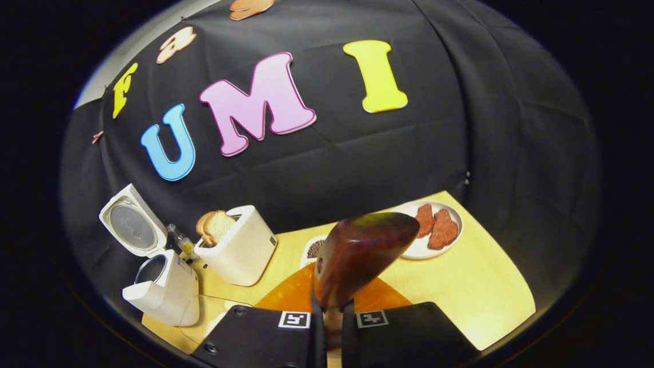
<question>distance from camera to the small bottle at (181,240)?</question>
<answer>51.0 centimetres</answer>
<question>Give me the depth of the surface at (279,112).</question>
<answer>53.3 centimetres</answer>
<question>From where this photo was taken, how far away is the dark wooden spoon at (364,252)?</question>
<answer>6.0 centimetres</answer>
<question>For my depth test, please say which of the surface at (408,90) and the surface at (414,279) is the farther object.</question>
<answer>The surface at (408,90)</answer>
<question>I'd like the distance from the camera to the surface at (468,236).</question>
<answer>31.0 centimetres</answer>
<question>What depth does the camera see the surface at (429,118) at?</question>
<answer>55.7 centimetres</answer>
